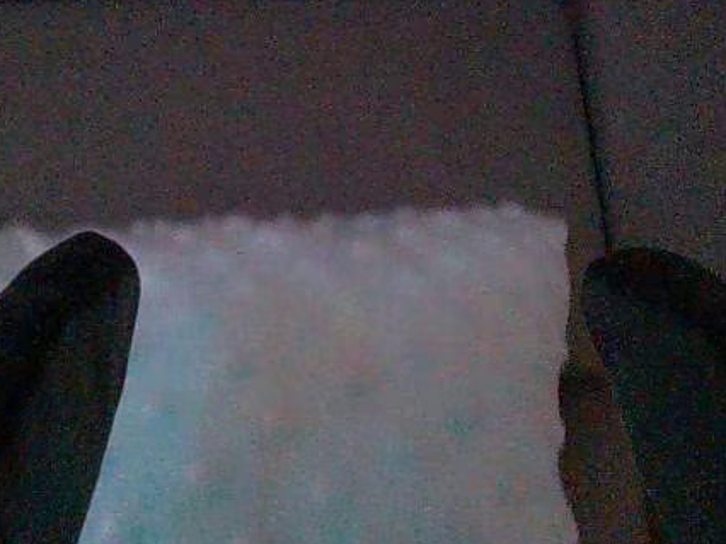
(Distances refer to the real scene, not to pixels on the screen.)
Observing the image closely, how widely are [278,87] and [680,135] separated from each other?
9.14 inches

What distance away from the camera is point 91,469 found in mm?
85

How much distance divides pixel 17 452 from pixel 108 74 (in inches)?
15.30

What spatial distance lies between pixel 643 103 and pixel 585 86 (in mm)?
36

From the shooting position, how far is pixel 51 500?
70 mm

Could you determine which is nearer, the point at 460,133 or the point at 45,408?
the point at 45,408

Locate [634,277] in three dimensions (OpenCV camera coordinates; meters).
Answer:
(0.037, 0.000, 0.097)

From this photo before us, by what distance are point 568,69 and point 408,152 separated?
146 millimetres

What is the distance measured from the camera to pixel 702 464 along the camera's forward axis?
0.080 metres

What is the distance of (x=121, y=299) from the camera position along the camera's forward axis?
9.4 cm

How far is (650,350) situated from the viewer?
0.091 meters

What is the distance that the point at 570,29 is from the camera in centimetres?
46.1

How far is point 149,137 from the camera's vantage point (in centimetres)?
36.5

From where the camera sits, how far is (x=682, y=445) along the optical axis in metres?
0.084

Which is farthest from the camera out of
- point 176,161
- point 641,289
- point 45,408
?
point 176,161

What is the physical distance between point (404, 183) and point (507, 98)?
125 mm

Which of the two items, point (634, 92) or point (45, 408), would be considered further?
point (634, 92)

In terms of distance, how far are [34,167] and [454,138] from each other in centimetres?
22.7

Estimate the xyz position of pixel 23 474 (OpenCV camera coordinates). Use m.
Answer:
(-0.032, 0.019, 0.062)

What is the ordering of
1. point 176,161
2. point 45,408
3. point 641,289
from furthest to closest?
1. point 176,161
2. point 641,289
3. point 45,408

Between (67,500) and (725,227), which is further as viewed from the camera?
(725,227)

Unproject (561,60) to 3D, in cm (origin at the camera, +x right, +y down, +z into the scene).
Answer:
(12.7, -13.6, 44.0)

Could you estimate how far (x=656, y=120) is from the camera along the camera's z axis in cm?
40.6
